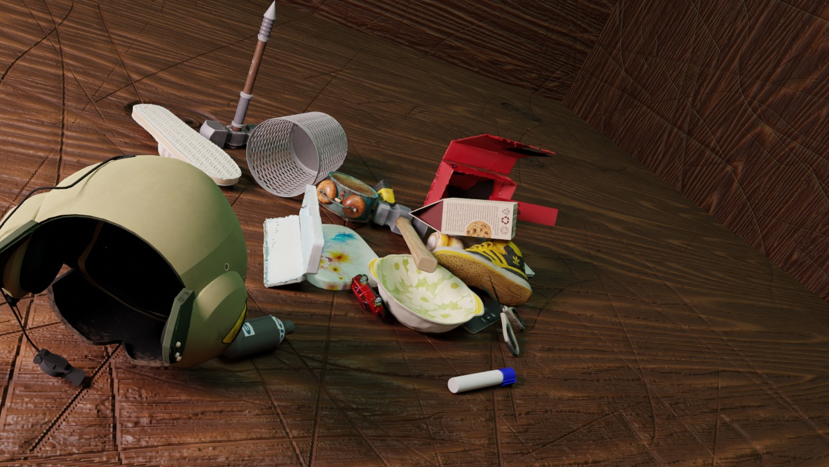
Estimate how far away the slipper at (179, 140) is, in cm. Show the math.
Edges: (132, 109), (235, 183)
Physical size across the line of sight: about 24.8 cm
Size in pixels = sqrt((235 - 132)^2 + (183 - 109)^2) = 127 px
Focal length: about 590 px
Distance = focal length * physical size / size in pixels = 590 * 24.8 / 127 = 115.2 cm
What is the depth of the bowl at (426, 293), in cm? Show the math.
Edges: (372, 259), (461, 324)
Physical size across the line of sight: about 19.3 cm
Size in pixels = sqrt((461 - 372)^2 + (324 - 259)^2) = 110 px
Distance = focal length * physical size / size in pixels = 590 * 19.3 / 110 = 103.5 cm
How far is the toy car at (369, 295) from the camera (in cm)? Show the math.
Edges: (355, 276), (382, 318)
Physical size across the line of sight: about 8.5 cm
Size in pixels = sqrt((382 - 355)^2 + (318 - 276)^2) = 50 px
Distance = focal length * physical size / size in pixels = 590 * 8.5 / 50 = 100.3 cm
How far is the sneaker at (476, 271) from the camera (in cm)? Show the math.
Edges: (436, 248), (529, 298)
Physical size across the line of sight: about 21.2 cm
Size in pixels = sqrt((529 - 436)^2 + (298 - 248)^2) = 106 px
Distance = focal length * physical size / size in pixels = 590 * 21.2 / 106 = 118.0 cm
